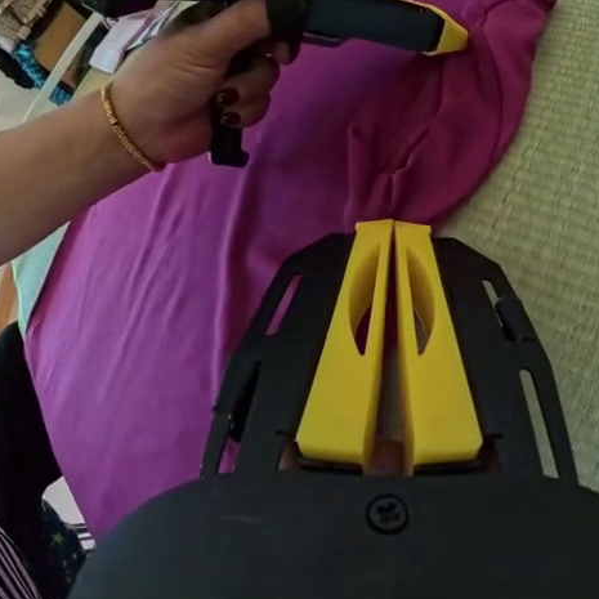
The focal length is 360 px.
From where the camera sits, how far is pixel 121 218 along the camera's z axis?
14.38 inches

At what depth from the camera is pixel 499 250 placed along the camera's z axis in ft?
0.468

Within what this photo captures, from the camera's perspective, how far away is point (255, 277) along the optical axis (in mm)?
226

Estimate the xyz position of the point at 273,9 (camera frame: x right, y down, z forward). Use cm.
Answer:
(-1.9, -12.9, 13.2)

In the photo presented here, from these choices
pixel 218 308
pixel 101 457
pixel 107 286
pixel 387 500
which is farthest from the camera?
pixel 107 286

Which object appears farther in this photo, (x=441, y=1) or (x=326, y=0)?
(x=441, y=1)

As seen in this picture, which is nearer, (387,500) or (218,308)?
(387,500)

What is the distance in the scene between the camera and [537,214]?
0.134 meters

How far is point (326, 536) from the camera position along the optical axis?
0.160 feet

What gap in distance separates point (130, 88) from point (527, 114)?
0.213 m

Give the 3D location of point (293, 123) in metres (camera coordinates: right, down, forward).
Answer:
(-0.009, -0.124, 0.239)

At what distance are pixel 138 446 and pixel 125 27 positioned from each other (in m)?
0.839

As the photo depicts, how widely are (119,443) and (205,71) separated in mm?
284

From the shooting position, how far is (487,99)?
0.151 m

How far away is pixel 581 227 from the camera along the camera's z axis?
0.121 meters

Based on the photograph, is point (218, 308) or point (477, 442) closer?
point (477, 442)

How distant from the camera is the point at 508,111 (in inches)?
5.68

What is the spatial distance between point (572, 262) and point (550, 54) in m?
0.126

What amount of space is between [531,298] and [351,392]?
10.6 centimetres

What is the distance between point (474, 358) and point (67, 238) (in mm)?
544

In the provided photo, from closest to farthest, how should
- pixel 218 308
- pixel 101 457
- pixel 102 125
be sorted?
1. pixel 102 125
2. pixel 218 308
3. pixel 101 457

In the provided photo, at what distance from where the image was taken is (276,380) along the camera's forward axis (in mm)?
77

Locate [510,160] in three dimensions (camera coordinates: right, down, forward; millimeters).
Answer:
(102, -66, 145)
